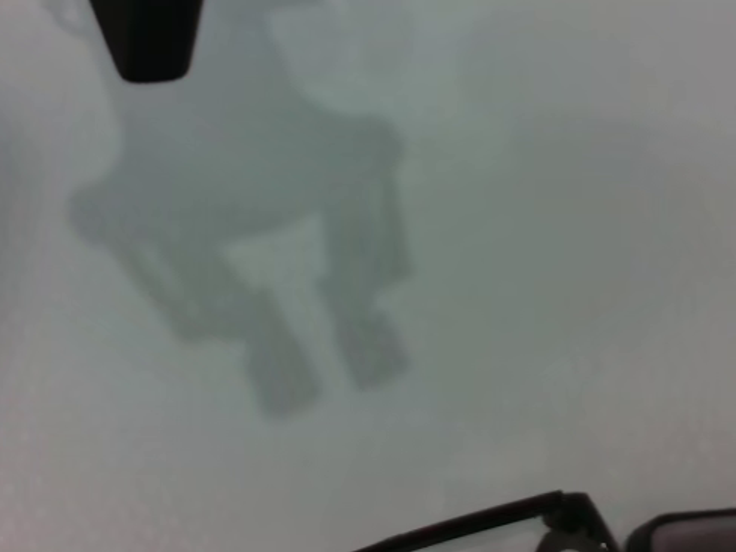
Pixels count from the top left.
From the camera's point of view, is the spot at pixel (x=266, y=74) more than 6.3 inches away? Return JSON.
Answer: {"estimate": true}
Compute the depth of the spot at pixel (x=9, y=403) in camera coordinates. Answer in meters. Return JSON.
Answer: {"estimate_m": 0.201}
